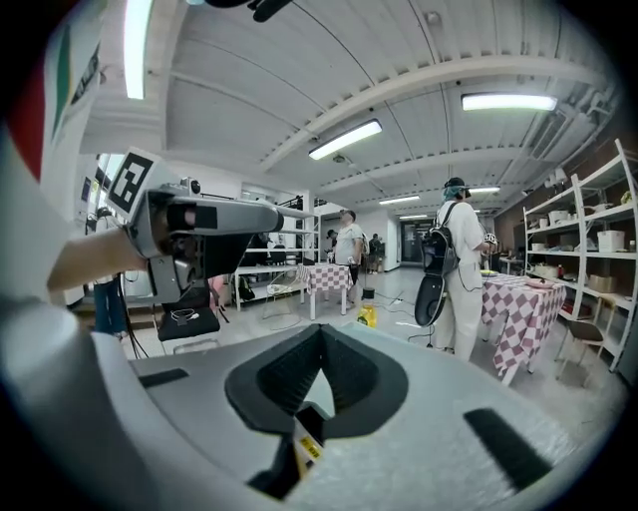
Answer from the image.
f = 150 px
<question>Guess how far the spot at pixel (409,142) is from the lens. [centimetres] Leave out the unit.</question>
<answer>207.4</answer>
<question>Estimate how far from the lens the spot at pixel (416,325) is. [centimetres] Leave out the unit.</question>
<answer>171.8</answer>
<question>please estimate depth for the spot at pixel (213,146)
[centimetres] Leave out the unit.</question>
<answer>211.2</answer>
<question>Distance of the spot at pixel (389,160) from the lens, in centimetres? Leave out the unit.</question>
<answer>274.6</answer>
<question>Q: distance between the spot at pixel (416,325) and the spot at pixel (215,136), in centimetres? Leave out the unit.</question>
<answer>433.3</answer>
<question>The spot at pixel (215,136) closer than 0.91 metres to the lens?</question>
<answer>no</answer>
